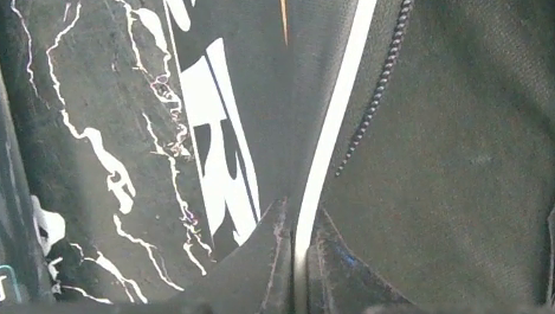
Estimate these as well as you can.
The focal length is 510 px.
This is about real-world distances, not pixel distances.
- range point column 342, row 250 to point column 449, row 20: 221 millimetres.
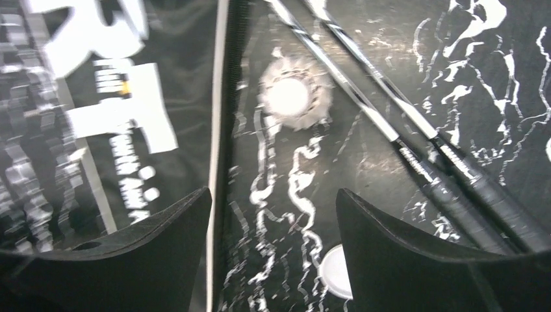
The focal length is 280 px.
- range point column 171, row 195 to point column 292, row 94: 181 millimetres.
